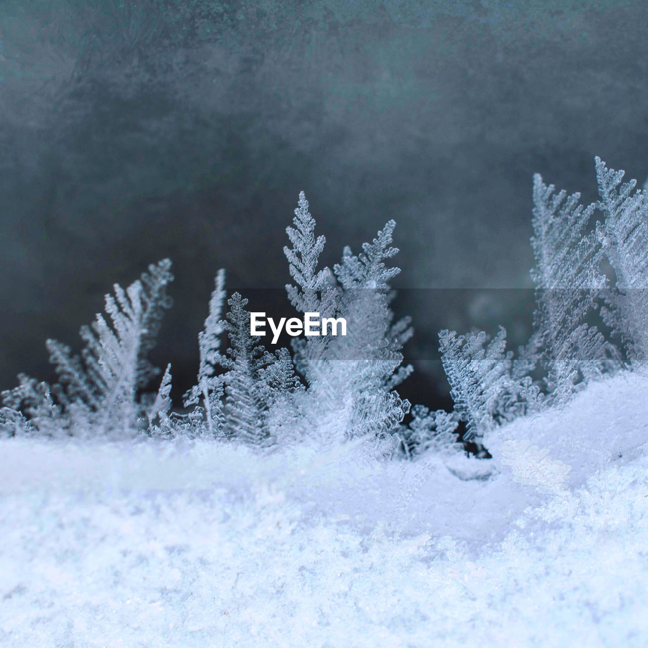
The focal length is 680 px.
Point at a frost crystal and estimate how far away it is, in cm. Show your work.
Position in the image: (567, 291)
Edge pixels: (552, 186), (573, 390)
Span in pixels = √((573 − 552)² + (390 − 186)²) = 205 px
Physical span ≈ 1.3 cm
Depth = focal length × physical span ÷ span in pixels = 680 × 1.3 ÷ 205 = 4.3 cm
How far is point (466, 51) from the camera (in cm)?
4.3
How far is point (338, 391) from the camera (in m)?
0.041
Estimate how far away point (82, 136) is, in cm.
4.2
